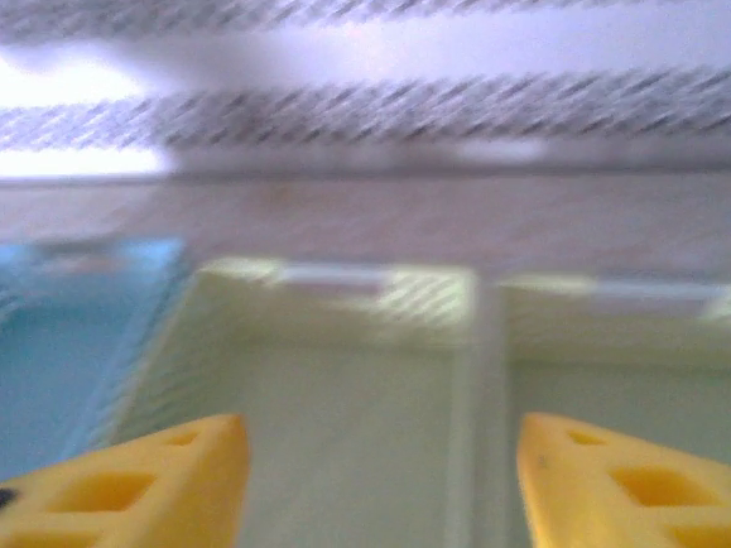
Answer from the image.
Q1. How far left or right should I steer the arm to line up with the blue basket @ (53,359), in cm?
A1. left by 28.5 centimetres

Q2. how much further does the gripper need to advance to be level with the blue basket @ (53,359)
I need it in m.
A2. 0.277 metres

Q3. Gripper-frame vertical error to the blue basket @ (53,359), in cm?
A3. down by 19.9 centimetres

